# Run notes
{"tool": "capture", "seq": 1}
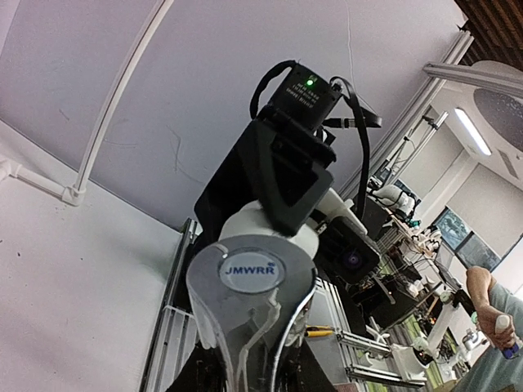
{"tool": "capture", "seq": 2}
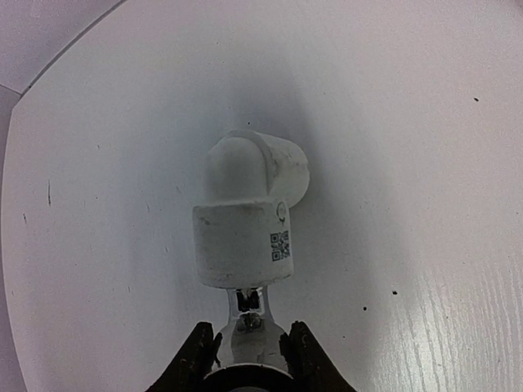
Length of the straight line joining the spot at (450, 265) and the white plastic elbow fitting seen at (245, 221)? 9.5 centimeters
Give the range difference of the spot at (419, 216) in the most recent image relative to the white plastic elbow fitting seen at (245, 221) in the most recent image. 2.6 centimeters
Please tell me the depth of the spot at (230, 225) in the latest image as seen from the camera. 8.4 centimeters
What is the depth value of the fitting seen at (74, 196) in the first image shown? 53.0 centimeters
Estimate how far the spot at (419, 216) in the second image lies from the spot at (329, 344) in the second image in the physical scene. 7.2 centimeters
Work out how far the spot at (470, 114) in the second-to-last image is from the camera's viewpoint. 293.6 centimeters
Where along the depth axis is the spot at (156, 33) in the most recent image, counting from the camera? 19.6 centimeters
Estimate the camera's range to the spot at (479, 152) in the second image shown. 10.2 centimeters
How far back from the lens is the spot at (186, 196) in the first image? 71.7 centimeters
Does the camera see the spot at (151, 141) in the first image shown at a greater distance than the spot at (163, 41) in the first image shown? Yes
